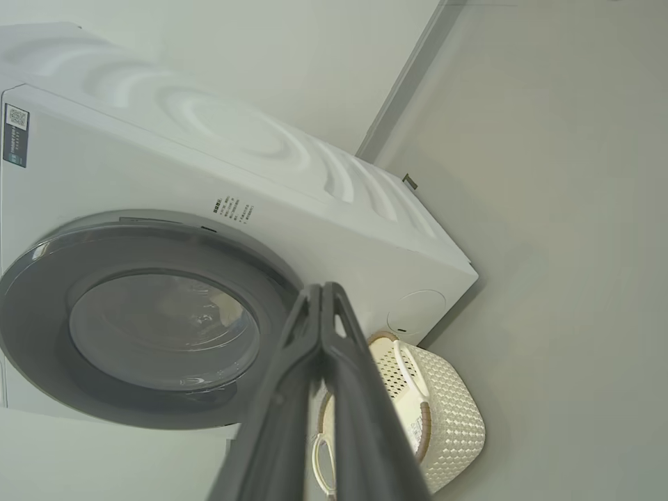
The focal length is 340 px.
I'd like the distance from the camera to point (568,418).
Depth: 43.1 centimetres.

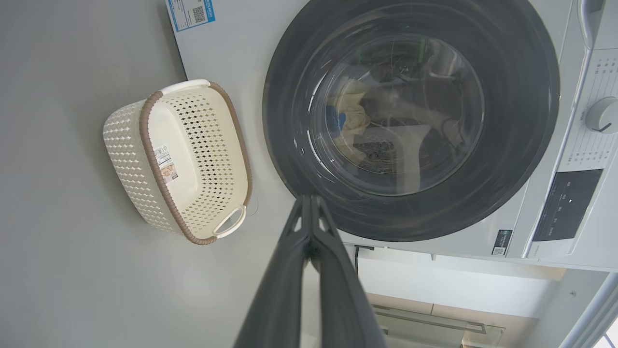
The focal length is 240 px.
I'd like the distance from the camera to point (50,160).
Depth: 35.0 centimetres.

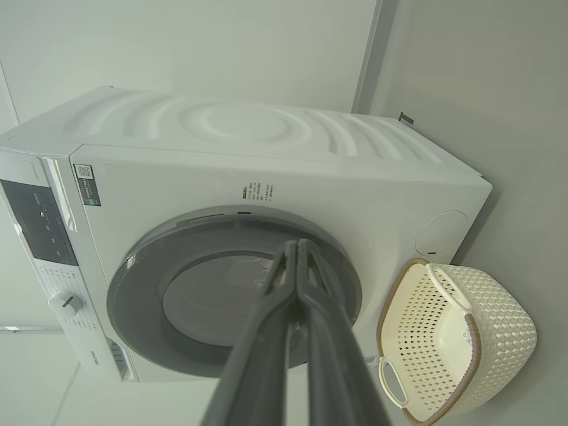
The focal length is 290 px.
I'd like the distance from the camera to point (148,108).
Depth: 57.6 centimetres.

